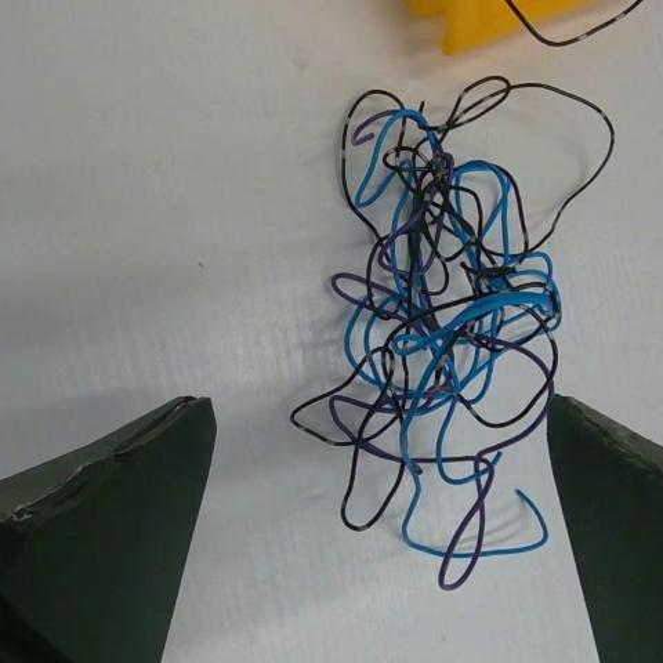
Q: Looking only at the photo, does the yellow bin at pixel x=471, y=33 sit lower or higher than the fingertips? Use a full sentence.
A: In the photo, the yellow bin at pixel x=471, y=33 appears higher than the fingertips.
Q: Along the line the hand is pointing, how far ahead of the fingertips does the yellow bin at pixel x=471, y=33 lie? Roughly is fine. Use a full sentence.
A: The fingertips would draw even with the yellow bin at pixel x=471, y=33 after a forward move of 14 centimetres.
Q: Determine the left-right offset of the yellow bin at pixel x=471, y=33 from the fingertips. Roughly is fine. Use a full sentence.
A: Taken left-right from the claw, the yellow bin at pixel x=471, y=33 is located 3 centimetres to the right.
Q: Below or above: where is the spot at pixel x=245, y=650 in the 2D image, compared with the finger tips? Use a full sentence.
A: The spot at pixel x=245, y=650 appears below the finger tips in the 2D image.
